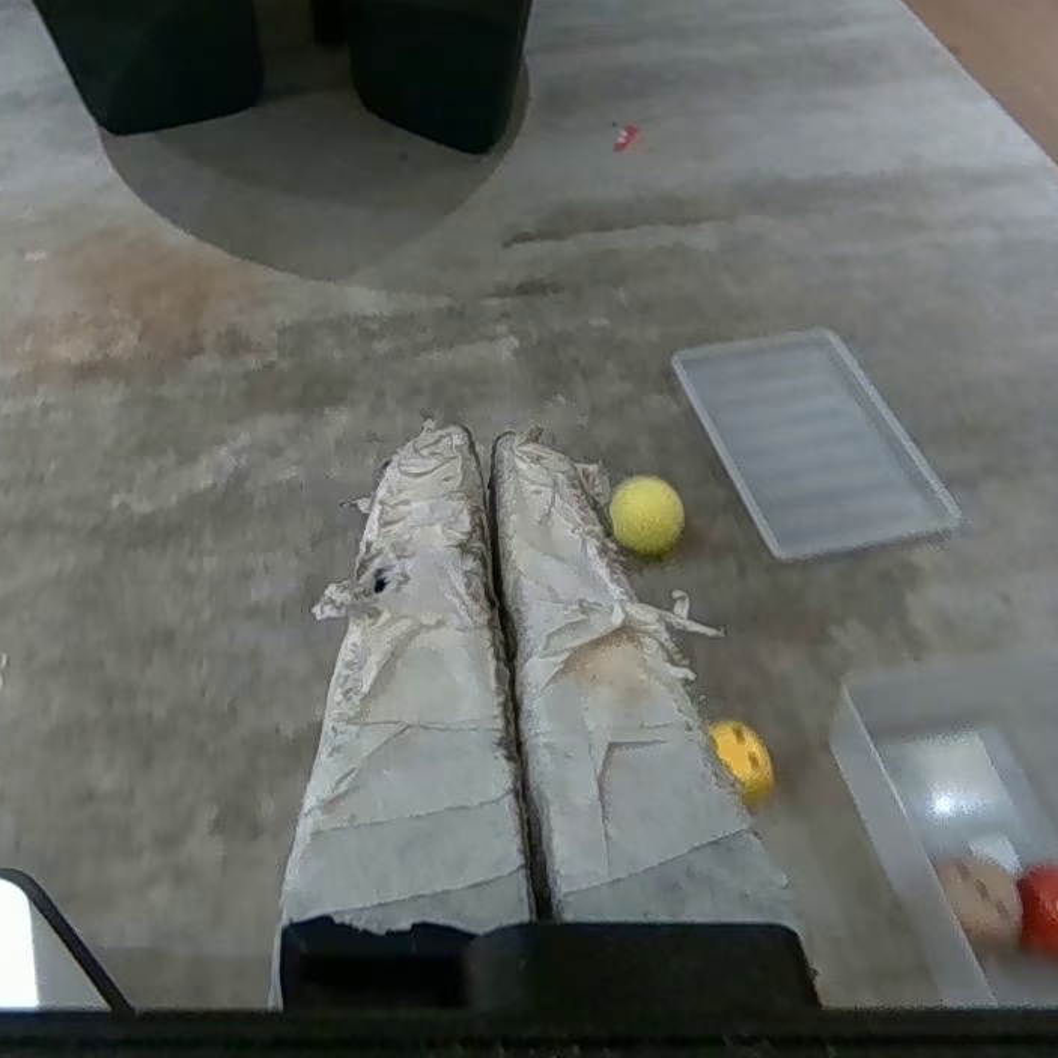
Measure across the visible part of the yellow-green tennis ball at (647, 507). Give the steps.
Physical size ≈ 6.9 cm
Endpoints: (647, 476), (647, 554)
Apparent size = 554 - 476 = 78 px
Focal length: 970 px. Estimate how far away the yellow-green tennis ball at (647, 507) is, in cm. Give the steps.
Depth = focal length · physical size / apparent size = 970 · 6.9 / 78 = 85.8 cm
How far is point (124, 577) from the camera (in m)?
0.889
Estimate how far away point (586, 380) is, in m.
1.015
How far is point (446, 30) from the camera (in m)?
1.159
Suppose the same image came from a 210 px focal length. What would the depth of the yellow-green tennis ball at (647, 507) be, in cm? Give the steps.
Depth = focal length · physical size / apparent size = 210 · 6.9 / 78 = 18.6 cm
